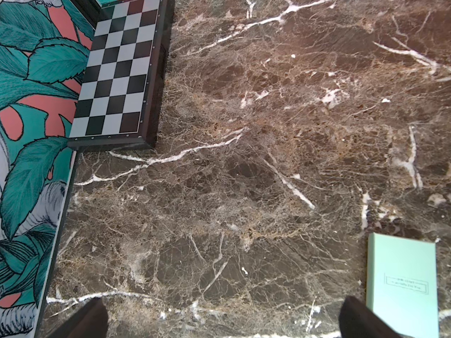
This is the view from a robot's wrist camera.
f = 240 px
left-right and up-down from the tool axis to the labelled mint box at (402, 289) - right 6.6 in, then down 3.9 in
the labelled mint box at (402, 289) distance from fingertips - 8.5 in
